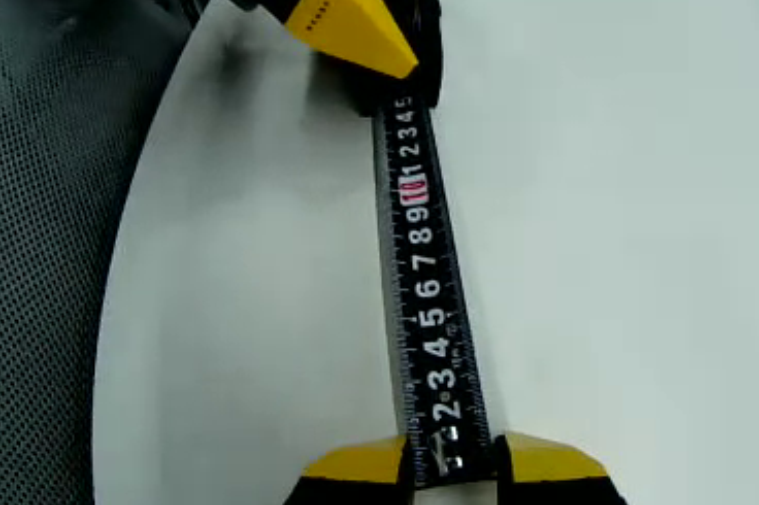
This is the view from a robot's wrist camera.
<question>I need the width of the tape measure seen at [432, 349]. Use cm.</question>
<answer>About 2.4 cm</answer>
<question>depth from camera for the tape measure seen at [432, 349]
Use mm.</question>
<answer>About 127 mm</answer>
